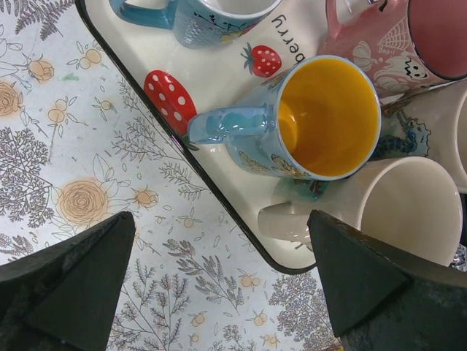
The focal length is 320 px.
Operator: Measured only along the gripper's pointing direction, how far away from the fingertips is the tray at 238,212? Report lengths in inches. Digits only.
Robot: 3.8
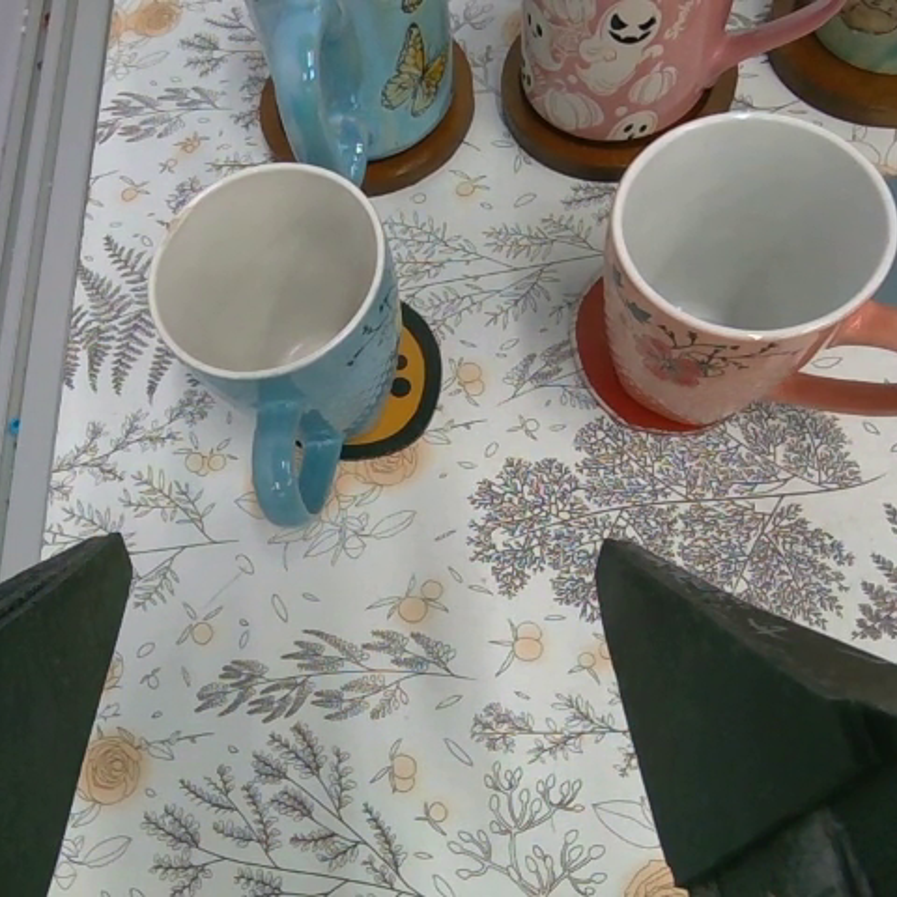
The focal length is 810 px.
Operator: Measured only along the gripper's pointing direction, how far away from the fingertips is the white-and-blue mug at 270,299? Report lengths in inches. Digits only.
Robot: 7.3
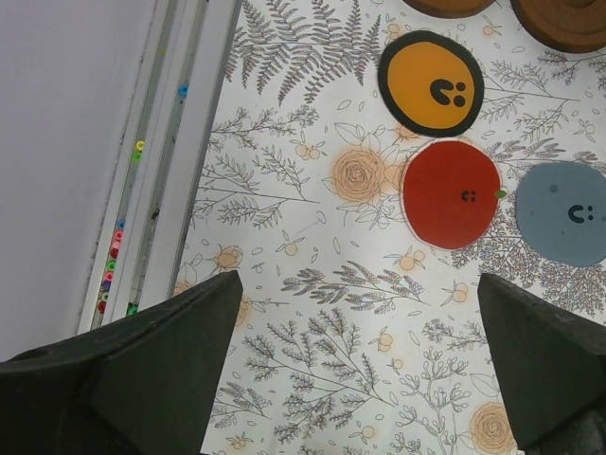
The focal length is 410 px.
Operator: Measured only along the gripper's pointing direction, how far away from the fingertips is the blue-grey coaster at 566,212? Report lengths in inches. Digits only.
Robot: 5.5
